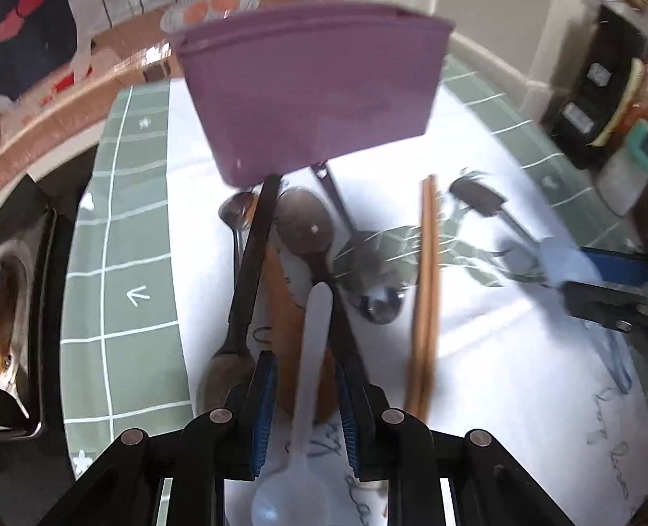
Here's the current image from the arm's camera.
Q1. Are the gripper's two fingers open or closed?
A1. Open

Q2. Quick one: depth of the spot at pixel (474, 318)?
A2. ~0.152 m.

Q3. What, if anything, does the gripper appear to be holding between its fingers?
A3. The gripper's fingers are open around a white spoon and do not appear to be gripping anything.

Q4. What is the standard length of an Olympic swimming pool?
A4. 50 metres

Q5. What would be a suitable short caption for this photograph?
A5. Assorted kitchen utensils on a counter

